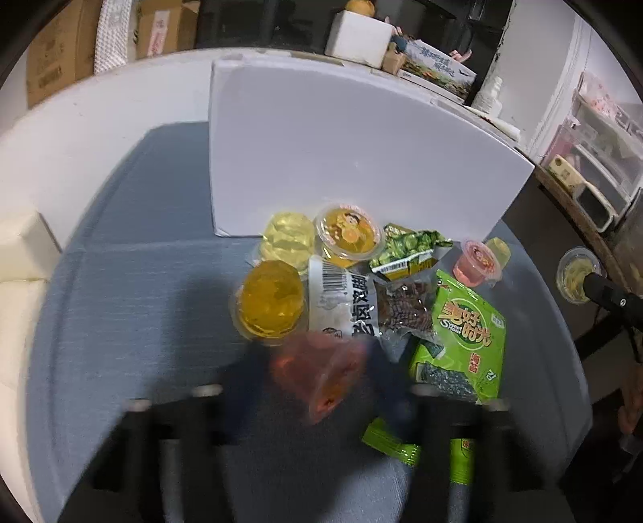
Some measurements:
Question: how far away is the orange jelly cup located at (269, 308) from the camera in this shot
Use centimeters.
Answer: 12.7 cm from the camera.

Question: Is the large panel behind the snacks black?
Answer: No, it's white.

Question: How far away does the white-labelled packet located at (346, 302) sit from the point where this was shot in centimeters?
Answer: The camera is 14.3 cm from the white-labelled packet located at (346, 302).

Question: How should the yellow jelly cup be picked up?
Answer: Grip it gently by its sides so the soft cup isn't crushed or its lid punctured.

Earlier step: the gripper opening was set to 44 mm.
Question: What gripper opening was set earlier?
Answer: The gripper opening was set to 44 mm.

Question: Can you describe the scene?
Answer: Jelly cups and snack packets are grouped on a blue-grey surface in front of a large white panel. A blurry reddish cup is near the dark gripper at the bottom. Boxes and other household items are in the background.

